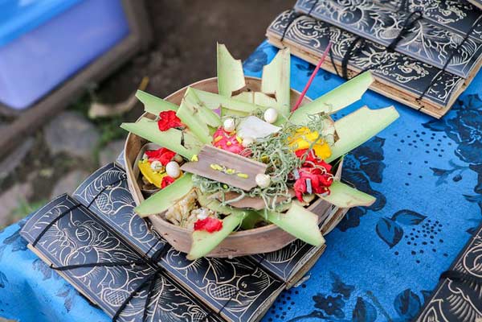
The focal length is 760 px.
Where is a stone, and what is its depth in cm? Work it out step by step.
Pixel: (71, 135)
Opposite edges: (44, 128), (97, 142)
Size in the image = sqrt((97 - 44)^2 + (142 - 128)^2) = 55 px
Actual size: about 9.7 cm
Distance from the camera = focal length * actual size / size in the image = 760 * 9.7 / 55 = 134.0 cm
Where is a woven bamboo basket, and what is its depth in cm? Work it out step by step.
Pixel: (236, 238)
Opposite edges: (125, 146), (324, 233)
Size in the image = sqrt((324 - 125)^2 + (233 - 146)^2) = 217 px
Actual size: about 19.0 cm
Distance from the camera = focal length * actual size / size in the image = 760 * 19.0 / 217 = 66.5 cm
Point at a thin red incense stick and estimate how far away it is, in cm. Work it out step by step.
Pixel: (312, 77)
Opposite edges: (293, 111), (330, 41)
Size in the image = sqrt((330 - 293)^2 + (111 - 41)^2) = 79 px
Actual size: about 7.5 cm
Distance from the camera = focal length * actual size / size in the image = 760 * 7.5 / 79 = 72.2 cm
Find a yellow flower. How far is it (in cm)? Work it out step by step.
Pixel: (308, 141)
Opposite edges: (293, 135), (330, 151)
Size in the image = sqrt((330 - 293)^2 + (151 - 135)^2) = 40 px
Actual size: about 3.6 cm
Distance from the camera = focal length * actual size / size in the image = 760 * 3.6 / 40 = 68.4 cm
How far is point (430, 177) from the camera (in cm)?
77.0
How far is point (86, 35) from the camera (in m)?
1.309
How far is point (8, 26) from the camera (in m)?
1.147
